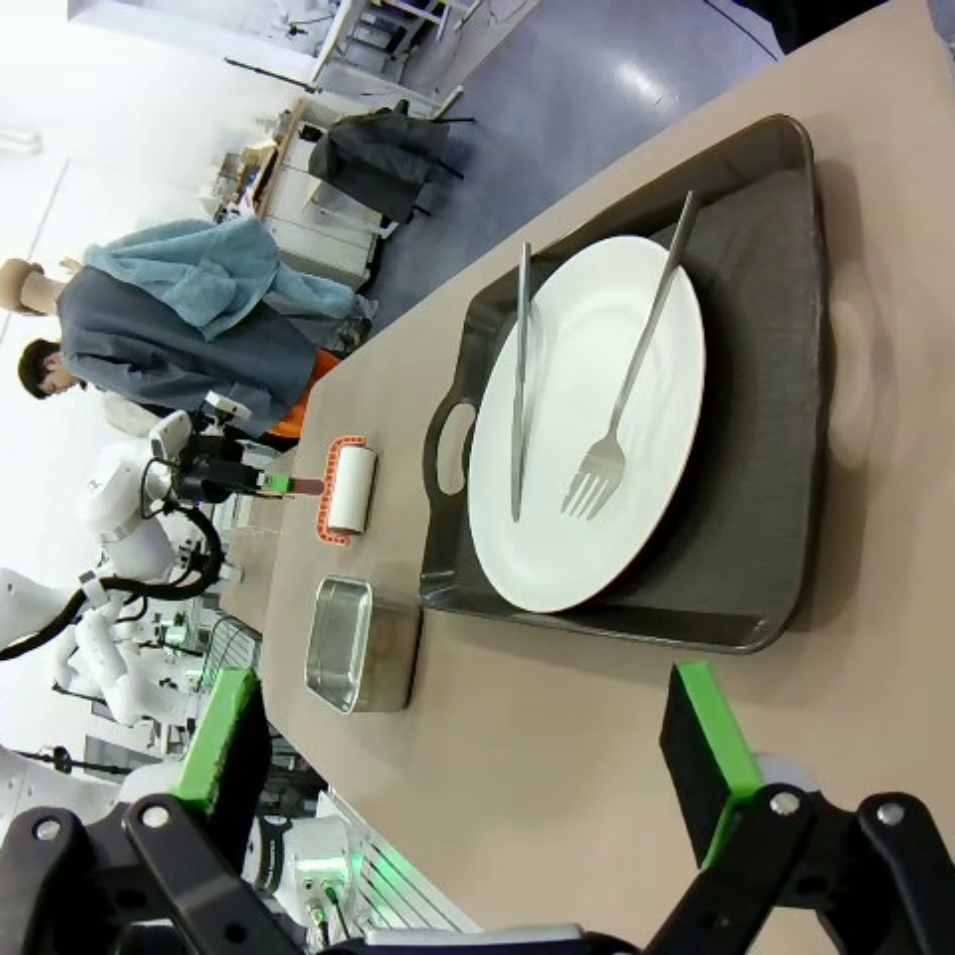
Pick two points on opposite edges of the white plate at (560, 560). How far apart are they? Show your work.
True size: about 25.1 cm
Edges: (515, 604), (657, 248)
Size in pixels = sqrt((657 - 515)^2 + (604 - 248)^2) = 383 px
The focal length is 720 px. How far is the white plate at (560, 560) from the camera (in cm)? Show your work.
Depth = focal length * true size / size in pixels = 720 * 25.1 / 383 = 47.2 cm
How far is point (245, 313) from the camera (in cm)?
201.1
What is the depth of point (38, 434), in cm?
380.6
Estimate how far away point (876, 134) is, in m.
0.312
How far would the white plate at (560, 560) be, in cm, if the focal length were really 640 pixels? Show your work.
Depth = focal length * true size / size in pixels = 640 * 25.1 / 383 = 41.9 cm
